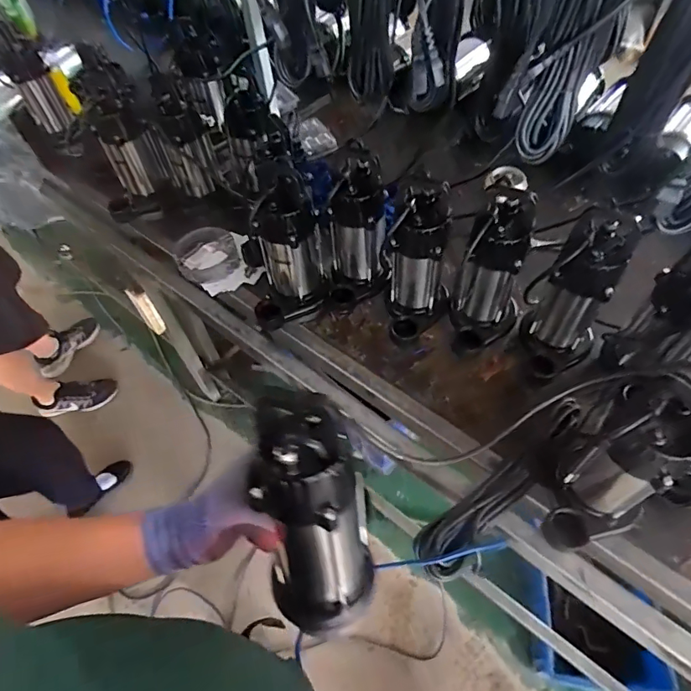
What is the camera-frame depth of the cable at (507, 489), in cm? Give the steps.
Opposite edges: (424, 561), (580, 407)
Real span parallel to the image plane ≈ 33.4 cm
Span in the image = √((580 - 424)² + (561 - 407)²) = 219 px
Focal length ≈ 470 px
Distance from the camera = focal length · real span / span in the image = 470 · 33.4 / 219 = 71.7 cm
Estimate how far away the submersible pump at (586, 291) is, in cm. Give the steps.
Opposite edges: (610, 205), (534, 377)
Real span parallel to the image plane ≈ 29.8 cm
Span in the image = √((610 - 534)² + (377 - 205)²) = 188 px
Distance from the camera = focal length · real span / span in the image = 470 · 29.8 / 188 = 74.5 cm
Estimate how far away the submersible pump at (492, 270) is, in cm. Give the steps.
Opposite edges: (508, 187), (475, 349)
Real span parallel to the image plane ≈ 27.3 cm
Span in the image = √((508 - 475)² + (349 - 187)²) = 165 px
Distance from the camera = focal length · real span / span in the image = 470 · 27.3 / 165 = 77.8 cm
